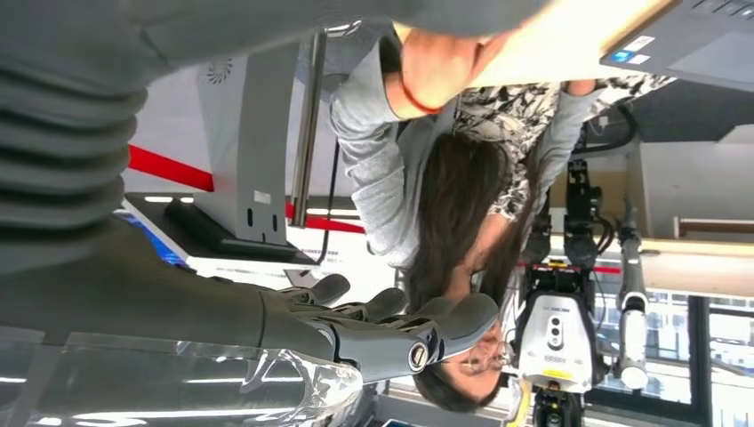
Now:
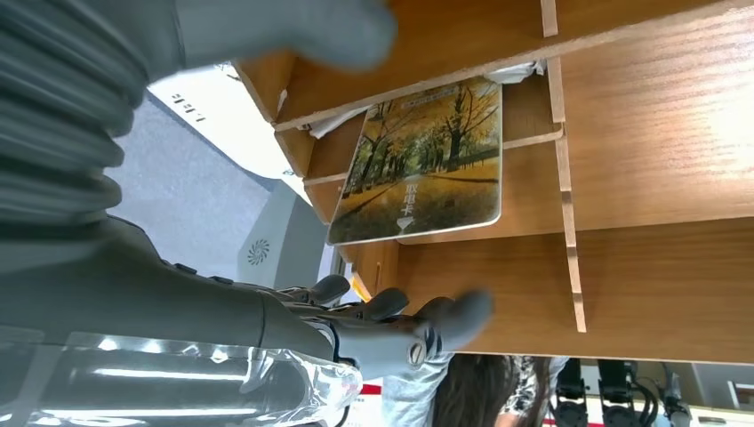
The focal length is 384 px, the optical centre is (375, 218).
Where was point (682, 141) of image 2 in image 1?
out of view
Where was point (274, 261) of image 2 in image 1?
[239, 77]
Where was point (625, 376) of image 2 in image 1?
[590, 210]
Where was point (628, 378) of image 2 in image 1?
[592, 212]
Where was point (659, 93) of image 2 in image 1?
out of view
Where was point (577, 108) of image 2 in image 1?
out of view
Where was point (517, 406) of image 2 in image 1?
[509, 209]
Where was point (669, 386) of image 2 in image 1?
[627, 218]
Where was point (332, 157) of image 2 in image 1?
out of view
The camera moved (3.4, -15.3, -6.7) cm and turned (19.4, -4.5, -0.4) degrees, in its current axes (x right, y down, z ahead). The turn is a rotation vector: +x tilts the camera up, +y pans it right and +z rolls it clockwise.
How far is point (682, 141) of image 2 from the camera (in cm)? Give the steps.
Same point in image 1: out of view, so can't triangulate
Depth by eye ≈ 15.6 cm
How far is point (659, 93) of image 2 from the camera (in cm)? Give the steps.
Same point in image 1: out of view, so can't triangulate
Depth by eye ≈ 14.7 cm
